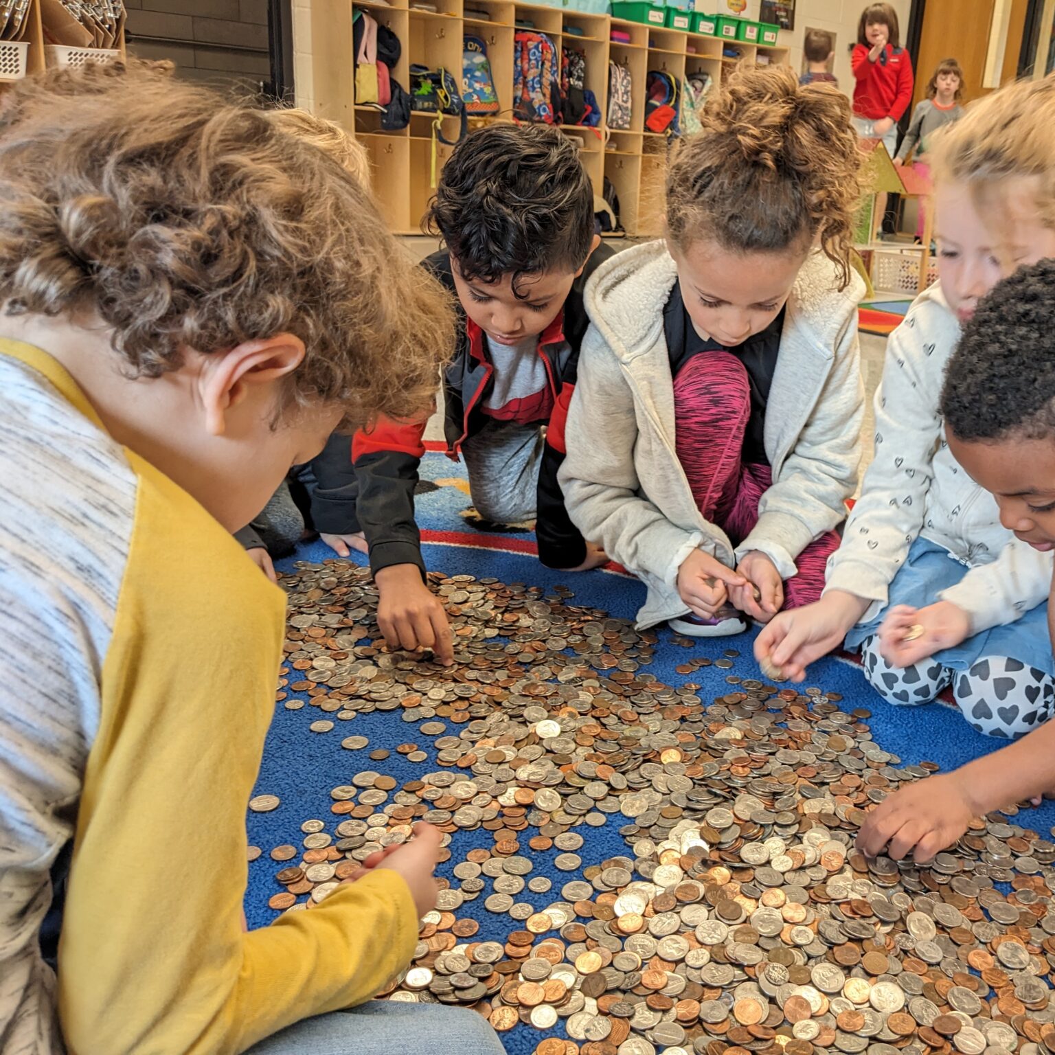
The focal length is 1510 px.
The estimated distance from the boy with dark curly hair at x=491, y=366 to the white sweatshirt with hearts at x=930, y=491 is 0.55m.
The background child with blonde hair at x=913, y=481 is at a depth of 1.74m.
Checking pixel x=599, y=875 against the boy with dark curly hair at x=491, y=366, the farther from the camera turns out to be the boy with dark curly hair at x=491, y=366.
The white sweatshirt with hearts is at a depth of 1.76m.
